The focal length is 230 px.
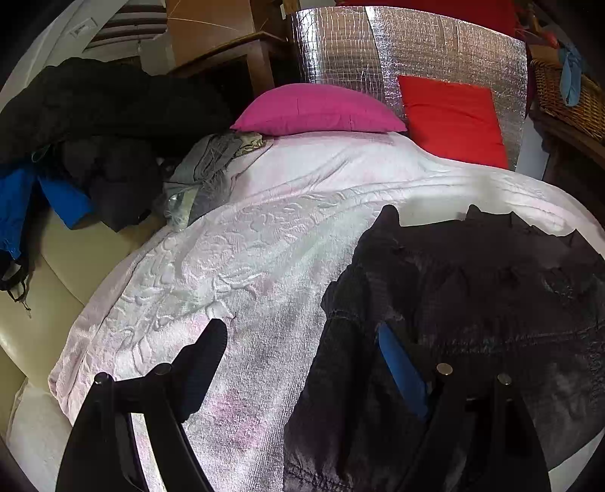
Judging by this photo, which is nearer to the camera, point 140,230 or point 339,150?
point 140,230

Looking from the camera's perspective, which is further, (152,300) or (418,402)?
(152,300)

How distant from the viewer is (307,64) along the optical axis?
709 mm

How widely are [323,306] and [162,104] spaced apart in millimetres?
496

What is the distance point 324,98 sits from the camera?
450 millimetres

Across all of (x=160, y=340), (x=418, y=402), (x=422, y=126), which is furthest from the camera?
(x=422, y=126)

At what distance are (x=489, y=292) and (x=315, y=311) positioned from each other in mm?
183

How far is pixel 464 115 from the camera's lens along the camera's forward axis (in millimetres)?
571

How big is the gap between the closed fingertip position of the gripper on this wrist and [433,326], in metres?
0.11

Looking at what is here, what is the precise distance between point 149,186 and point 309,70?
2.650 ft

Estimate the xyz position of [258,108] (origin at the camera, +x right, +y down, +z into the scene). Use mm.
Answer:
(-111, -378, 485)

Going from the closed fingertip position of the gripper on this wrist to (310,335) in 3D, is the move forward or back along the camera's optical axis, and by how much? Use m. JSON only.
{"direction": "forward", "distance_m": 0.098}

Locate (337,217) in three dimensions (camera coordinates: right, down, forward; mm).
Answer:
(57, -68, 375)

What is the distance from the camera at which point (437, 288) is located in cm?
18.2

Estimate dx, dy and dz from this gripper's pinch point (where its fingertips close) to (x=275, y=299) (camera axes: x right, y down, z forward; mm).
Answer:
(-32, 13, 138)

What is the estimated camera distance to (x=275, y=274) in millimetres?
300

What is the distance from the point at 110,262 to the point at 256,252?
12.53 inches

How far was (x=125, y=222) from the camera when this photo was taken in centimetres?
33.7

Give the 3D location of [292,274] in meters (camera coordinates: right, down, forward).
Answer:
(-0.013, 0.020, 0.295)

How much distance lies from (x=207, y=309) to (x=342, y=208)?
0.905ft

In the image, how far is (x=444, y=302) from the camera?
0.551 ft

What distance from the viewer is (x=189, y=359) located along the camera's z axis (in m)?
0.07

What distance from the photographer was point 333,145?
1.669 ft

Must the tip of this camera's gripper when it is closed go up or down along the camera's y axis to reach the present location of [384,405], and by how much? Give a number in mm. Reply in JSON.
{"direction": "down", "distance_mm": 58}

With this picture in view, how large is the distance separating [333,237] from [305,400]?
0.24m

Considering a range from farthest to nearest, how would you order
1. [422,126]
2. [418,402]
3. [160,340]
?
1. [422,126]
2. [160,340]
3. [418,402]
